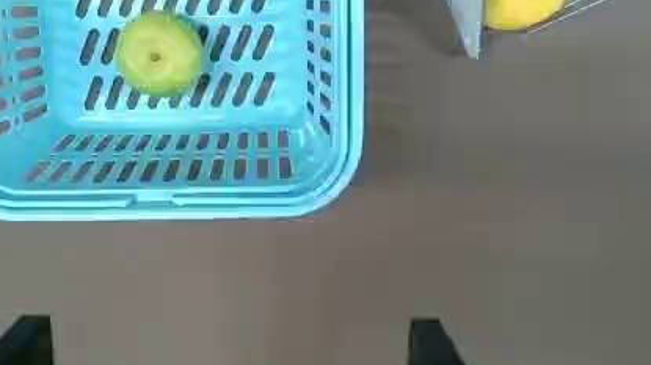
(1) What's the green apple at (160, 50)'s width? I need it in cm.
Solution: 8.0
